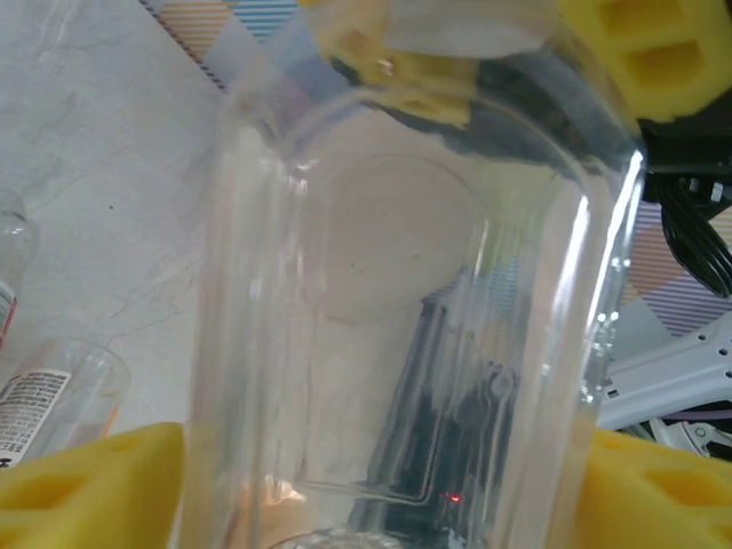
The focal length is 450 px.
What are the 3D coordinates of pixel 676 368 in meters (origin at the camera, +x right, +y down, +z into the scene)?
(0.260, 0.076, 0.365)

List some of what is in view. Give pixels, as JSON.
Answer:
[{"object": "labelled clear bottle", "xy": [46, 400]}]

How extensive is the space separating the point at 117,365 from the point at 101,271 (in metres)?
0.082

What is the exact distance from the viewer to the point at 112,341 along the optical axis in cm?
32.5

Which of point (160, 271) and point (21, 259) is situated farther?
point (160, 271)

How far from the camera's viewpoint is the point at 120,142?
442 mm

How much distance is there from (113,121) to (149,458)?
1.538ft

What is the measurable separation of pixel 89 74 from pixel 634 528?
0.571 meters

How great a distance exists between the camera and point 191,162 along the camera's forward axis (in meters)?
0.503

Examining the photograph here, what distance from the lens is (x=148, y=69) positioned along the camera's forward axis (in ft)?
1.784

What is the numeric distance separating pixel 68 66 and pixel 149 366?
0.331 metres

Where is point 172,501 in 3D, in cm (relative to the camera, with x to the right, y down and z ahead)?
(-3.7, 4.5, 8.8)

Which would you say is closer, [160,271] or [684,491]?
[684,491]

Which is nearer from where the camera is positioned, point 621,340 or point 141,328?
point 141,328

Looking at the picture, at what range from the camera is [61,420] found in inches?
8.86

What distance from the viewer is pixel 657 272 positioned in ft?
1.932

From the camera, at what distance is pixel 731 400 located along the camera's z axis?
0.348 m

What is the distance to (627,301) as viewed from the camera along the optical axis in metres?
0.615
